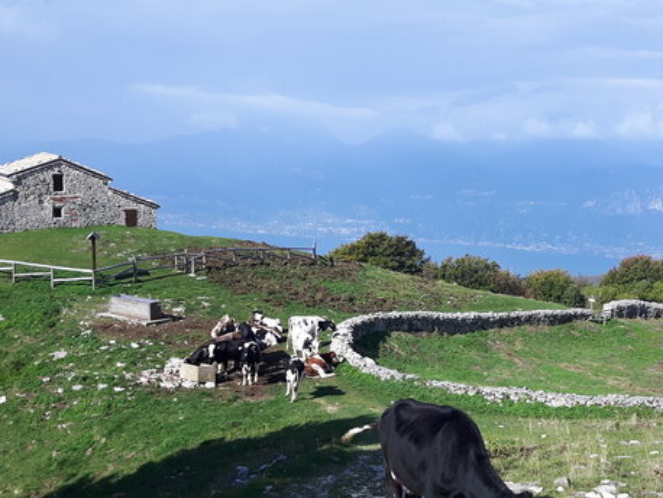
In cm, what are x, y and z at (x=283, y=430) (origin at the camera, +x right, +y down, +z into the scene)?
(-134, 508, 2331)

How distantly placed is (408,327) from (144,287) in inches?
545

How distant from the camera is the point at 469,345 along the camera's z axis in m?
39.4

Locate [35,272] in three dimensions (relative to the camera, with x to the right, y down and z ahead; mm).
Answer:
(-15345, 1338, 45790)

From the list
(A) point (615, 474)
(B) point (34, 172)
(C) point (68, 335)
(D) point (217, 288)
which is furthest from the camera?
(B) point (34, 172)

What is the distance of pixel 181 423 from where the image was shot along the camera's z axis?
82.9ft

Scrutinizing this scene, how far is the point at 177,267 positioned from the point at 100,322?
12359mm

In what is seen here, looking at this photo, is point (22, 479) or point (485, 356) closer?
point (22, 479)

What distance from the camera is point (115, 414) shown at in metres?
26.8

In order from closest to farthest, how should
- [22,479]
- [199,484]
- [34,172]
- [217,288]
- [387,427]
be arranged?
[387,427] → [199,484] → [22,479] → [217,288] → [34,172]

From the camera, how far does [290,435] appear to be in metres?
22.5

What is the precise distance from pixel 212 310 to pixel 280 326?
512cm

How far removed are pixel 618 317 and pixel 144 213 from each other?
38.5m

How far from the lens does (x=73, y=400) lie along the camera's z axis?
28.5 m

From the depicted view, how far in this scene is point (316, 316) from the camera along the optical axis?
3845cm

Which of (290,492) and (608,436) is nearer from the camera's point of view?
(290,492)

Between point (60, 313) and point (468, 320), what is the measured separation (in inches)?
753

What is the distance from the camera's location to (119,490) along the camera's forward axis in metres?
20.5

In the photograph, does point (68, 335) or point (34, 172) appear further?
point (34, 172)

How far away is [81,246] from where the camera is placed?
190 ft

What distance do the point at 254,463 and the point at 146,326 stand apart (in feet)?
57.9

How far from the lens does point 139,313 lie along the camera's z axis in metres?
36.9

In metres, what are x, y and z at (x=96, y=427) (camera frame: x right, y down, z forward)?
(-7.04, 5.43, 25.91)
